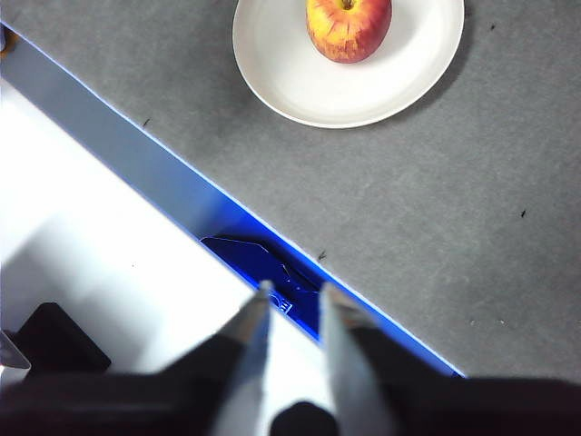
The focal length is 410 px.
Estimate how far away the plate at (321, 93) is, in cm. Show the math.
Real size ≈ 18.1 cm
Opposite edges: (238, 64), (448, 64)
Apparent size = 448 - 238 = 210 px
Depth = focal length · real size / apparent size = 410 · 18.1 / 210 = 35.3 cm
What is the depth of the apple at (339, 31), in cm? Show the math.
Real size ≈ 6.3 cm
Opposite edges: (308, 31), (387, 31)
Apparent size = 387 - 308 = 79 px
Depth = focal length · real size / apparent size = 410 · 6.3 / 79 = 32.7 cm
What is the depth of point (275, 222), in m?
0.361
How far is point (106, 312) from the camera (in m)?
0.369
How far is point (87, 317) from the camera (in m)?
0.373
